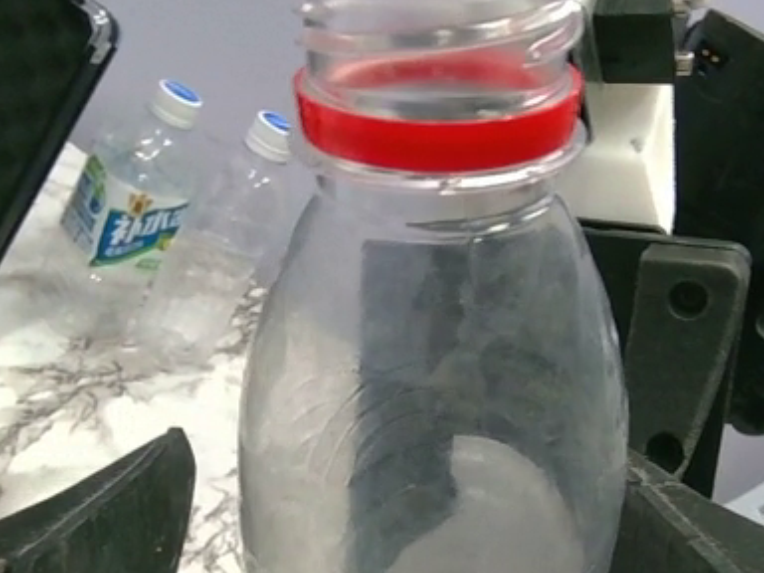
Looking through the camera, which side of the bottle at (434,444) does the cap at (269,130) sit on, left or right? Left
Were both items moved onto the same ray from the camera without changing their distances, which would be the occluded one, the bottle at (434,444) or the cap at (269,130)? The cap
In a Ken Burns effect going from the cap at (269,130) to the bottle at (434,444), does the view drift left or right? Right
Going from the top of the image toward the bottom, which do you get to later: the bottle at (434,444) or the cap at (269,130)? The bottle
